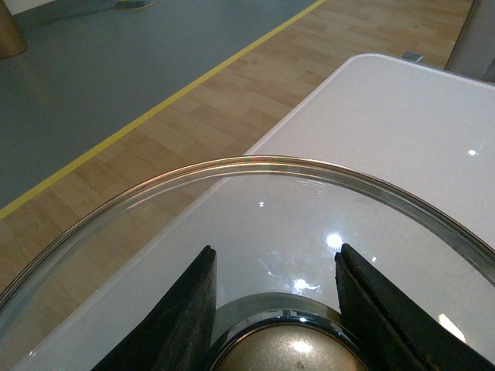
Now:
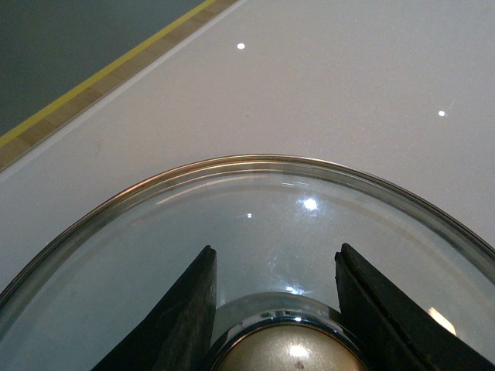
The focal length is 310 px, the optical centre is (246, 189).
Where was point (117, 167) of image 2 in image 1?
hidden
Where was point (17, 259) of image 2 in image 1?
hidden
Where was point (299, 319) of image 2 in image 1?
moved
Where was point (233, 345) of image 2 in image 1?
on the gripper
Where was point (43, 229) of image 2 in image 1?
hidden
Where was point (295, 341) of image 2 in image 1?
moved
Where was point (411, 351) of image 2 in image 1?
on the gripper
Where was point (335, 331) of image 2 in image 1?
on the gripper
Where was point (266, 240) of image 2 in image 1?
hidden
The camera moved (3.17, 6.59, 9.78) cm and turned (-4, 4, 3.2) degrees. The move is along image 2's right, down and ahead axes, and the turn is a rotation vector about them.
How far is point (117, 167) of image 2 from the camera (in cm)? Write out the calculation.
In image 1: hidden, so can't triangulate
Estimated depth ≈ 19.1 cm
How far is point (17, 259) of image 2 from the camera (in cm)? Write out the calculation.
In image 1: hidden, so can't triangulate
Estimated depth ≈ 15.6 cm
